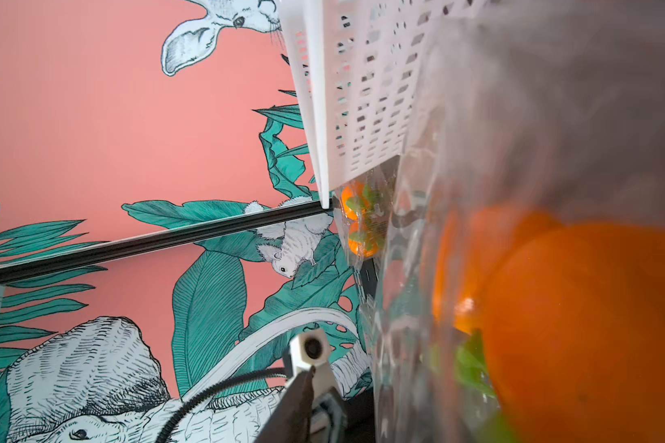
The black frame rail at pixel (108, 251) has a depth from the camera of 75.4 centimetres.
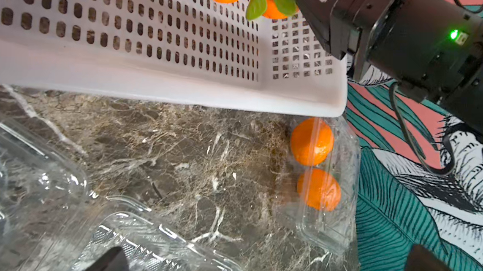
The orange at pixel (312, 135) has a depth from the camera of 37.2 centimetres.
